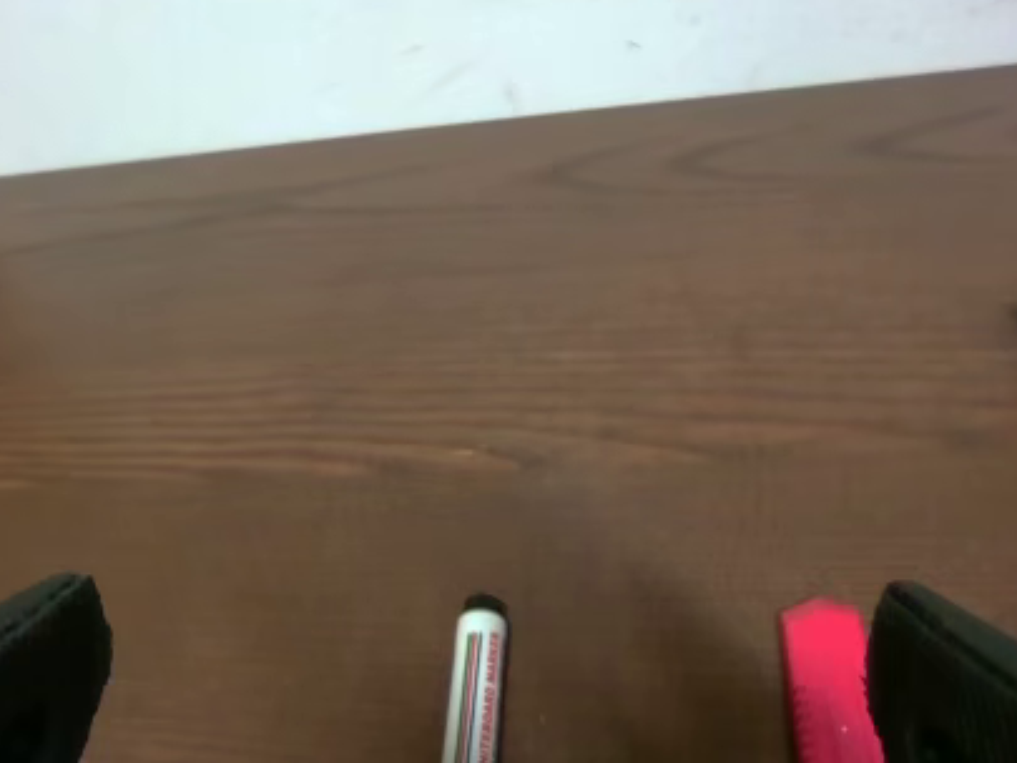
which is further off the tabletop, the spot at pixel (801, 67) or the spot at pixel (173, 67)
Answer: The spot at pixel (173, 67).
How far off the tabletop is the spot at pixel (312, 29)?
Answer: Approx. 3.2 inches.
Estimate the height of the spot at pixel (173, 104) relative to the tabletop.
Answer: Approx. 1.6 inches.
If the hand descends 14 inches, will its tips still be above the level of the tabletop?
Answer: No.
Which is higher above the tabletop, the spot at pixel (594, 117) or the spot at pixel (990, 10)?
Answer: The spot at pixel (990, 10).
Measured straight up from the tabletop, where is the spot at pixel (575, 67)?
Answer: Approx. 1.3 inches.
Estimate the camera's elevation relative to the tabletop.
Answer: Approx. 9.5 inches.
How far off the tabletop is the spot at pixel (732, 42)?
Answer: Approx. 1.5 inches.
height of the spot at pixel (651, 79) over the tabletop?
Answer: Approx. 0.7 inches.
